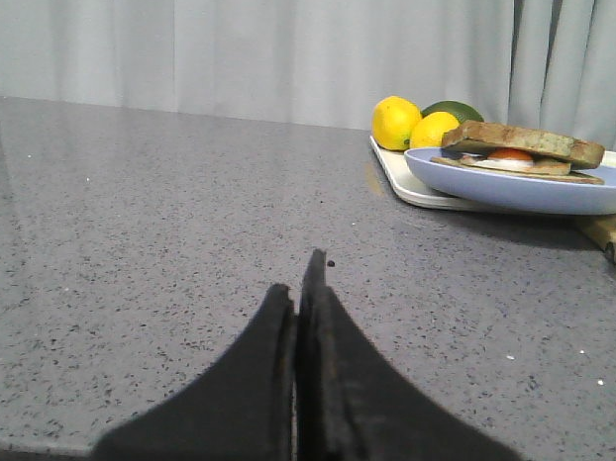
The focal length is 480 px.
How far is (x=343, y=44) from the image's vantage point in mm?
729

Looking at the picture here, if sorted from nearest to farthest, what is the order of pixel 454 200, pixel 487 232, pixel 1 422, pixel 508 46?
pixel 1 422, pixel 487 232, pixel 454 200, pixel 508 46

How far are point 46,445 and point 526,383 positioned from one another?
8.55 inches

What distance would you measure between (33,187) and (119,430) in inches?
17.28

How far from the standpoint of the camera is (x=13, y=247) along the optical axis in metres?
0.33

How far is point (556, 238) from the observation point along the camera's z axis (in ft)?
1.39

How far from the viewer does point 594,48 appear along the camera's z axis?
73.3cm

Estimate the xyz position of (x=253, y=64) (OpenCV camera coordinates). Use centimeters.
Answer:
(-8.5, -25.6, 74.2)

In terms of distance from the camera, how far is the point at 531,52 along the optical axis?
72.6 centimetres

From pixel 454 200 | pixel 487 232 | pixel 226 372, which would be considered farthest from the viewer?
pixel 454 200

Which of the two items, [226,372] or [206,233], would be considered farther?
[206,233]

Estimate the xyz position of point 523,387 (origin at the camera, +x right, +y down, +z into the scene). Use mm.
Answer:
(106, 77, 245)

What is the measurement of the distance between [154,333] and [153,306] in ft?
0.09

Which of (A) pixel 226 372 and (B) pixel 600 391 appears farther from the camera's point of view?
(B) pixel 600 391

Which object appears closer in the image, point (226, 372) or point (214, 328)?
point (226, 372)

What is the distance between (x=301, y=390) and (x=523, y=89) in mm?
769

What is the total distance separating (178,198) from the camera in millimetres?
437

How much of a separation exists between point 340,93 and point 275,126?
114 millimetres

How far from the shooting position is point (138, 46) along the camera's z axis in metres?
0.73

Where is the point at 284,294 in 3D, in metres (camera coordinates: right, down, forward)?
(-0.006, 0.015, 0.116)

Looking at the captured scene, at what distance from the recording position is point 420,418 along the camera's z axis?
0.07 m

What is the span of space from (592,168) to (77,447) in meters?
0.50

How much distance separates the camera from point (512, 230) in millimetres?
433
